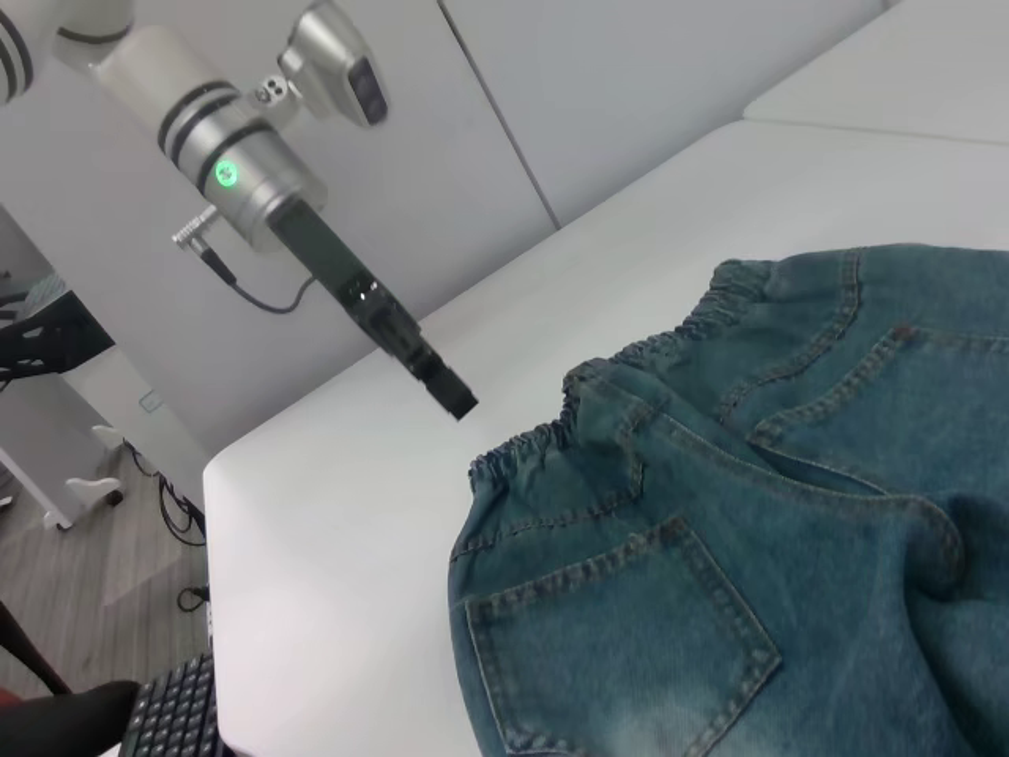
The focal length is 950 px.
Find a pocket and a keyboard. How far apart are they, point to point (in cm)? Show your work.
Pocket: at (632, 650), depth ≈ 40.6 cm
Keyboard: at (174, 721), depth ≈ 56.1 cm
Offset across the image ≈ 26.2 cm
Depth offset = 56.1 − 40.6 = 15.5 cm
Straight-line distance = √(offset across the image² + depth offset²) = √(26.2² + 15.5²) = 30.4 cm
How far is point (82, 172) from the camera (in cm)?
75.4
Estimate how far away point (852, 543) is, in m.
0.368
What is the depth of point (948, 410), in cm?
43.3
